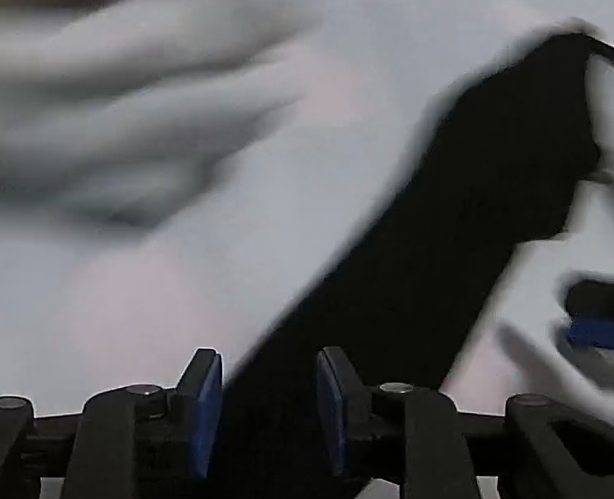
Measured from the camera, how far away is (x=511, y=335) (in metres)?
0.275

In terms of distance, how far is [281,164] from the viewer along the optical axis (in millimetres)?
284

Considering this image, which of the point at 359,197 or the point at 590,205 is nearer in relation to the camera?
the point at 359,197

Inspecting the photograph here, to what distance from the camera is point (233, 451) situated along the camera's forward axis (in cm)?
19.5

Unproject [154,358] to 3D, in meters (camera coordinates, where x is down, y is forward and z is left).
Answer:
(0.039, 0.208, 0.053)

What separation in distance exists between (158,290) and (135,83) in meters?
0.081

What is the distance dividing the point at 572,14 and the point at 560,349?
0.429 m

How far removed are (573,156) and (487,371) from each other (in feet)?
0.652

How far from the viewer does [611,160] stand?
0.403 m

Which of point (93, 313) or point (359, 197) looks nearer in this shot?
point (93, 313)

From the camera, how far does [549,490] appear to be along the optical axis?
0.071 meters

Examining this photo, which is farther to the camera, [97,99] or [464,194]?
[464,194]

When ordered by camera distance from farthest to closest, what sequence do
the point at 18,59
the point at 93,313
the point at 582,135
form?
the point at 582,135 > the point at 93,313 > the point at 18,59

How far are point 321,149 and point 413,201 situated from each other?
0.052 m

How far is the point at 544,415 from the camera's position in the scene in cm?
8.9

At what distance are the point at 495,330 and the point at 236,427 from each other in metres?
0.133

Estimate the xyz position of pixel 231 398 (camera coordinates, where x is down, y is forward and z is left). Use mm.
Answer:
(52, 208, 26)

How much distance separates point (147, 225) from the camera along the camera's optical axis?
9.31 inches

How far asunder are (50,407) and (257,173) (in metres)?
0.141

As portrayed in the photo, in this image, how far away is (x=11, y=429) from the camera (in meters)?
0.081

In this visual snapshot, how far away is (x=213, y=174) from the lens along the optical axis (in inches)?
10.41

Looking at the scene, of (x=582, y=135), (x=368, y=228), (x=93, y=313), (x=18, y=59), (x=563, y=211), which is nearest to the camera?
(x=18, y=59)

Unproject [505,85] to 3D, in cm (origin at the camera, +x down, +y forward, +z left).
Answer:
(-11.4, 40.9, -14.3)
